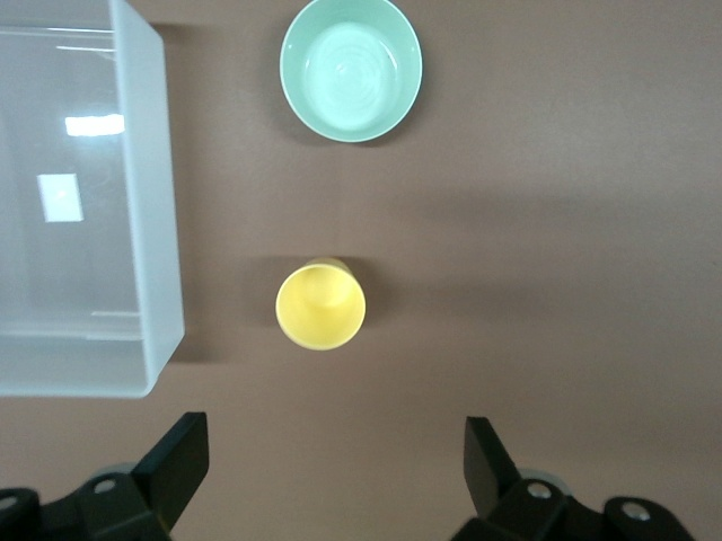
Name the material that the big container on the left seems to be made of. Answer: Translucent plastic
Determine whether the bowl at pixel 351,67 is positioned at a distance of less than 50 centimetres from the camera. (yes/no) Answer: Yes.
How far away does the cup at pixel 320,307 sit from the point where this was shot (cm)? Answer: Roughly 45.8 centimetres.
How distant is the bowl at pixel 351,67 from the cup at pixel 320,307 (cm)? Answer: Roughly 23.6 centimetres.
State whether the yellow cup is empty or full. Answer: Empty
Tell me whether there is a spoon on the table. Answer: No, there is no spoon in view.
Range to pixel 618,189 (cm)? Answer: Roughly 44.3 centimetres.
